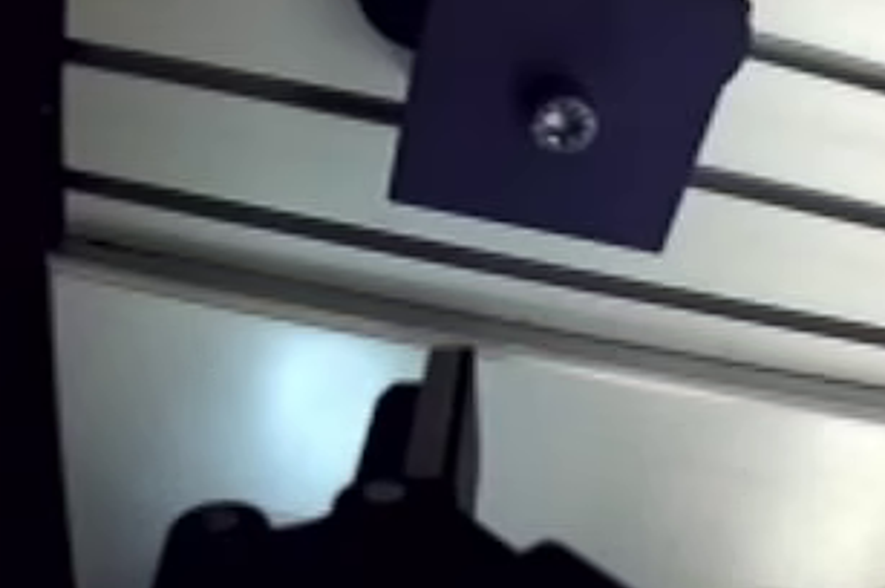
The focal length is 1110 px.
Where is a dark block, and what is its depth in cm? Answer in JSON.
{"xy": [589, 7], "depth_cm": 25.6}
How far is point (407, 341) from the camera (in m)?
0.388
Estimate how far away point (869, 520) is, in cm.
45.3
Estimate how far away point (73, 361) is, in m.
0.389
